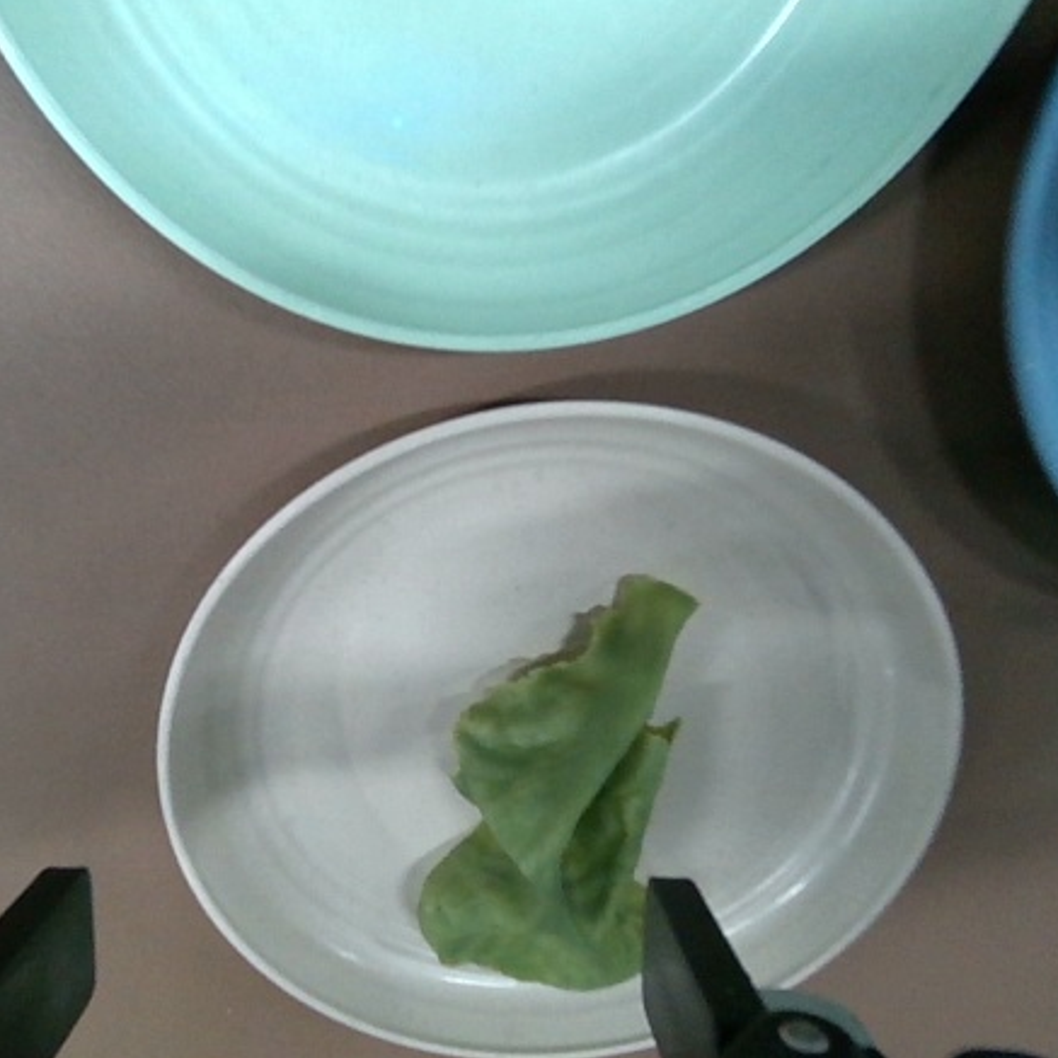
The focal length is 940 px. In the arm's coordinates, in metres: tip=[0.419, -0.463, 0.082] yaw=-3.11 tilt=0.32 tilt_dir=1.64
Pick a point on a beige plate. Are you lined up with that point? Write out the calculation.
Beige plate: at (274, 705)
Where the gripper would land: (383, 678)
Error right in the image ≈ -0.028 m
Error up in the image ≈ -0.006 m
Image right, in the arm's axes = (cos(yaw), sin(yaw)) = (cos(-3.11), sin(-3.11)) = (-1.000, -0.032)
Image up, in the arm's axes = (-sin(yaw), cos(yaw)) = (0.032, -1.000)
Move = error right × image right + error up × image up = -0.028 × (-1.000, -0.032) + (-0.006) × (0.032, -1.000) = (0.028, 0.007) m
Goal = tip + move = (0.419, -0.463) + (0.028, 0.007) = (0.447, -0.456) m
Distance to move = √(0.028² + 0.007²) = 0.029 m
Lined up (within 0.02 m)? 0.029 ≥ 0.02, so no
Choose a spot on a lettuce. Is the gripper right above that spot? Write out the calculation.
Lettuce: at (570, 814)
Where the gripper would land: (383, 678)
Error right in the image ≈ 0.043 m
Error up in the image ≈ -0.012 m
Image right, in the arm's axes = (cos(yaw), sin(yaw)) = (cos(-3.11), sin(-3.11)) = (-1.000, -0.032)
Image up, in the arm's axes = (-sin(yaw), cos(yaw)) = (0.032, -1.000)
Move = error right × image right + error up × image up = 0.043 × (-1.000, -0.032) + (-0.012) × (0.032, -1.000) = (-0.043, 0.011) m
Goal = tip + move = (0.419, -0.463) + (-0.043, 0.011) = (0.376, -0.452) m
Distance to move = √((-0.043)² + 0.011²) = 0.044 m
Lined up (within 0.02 m)? 0.044 ≥ 0.02, so no
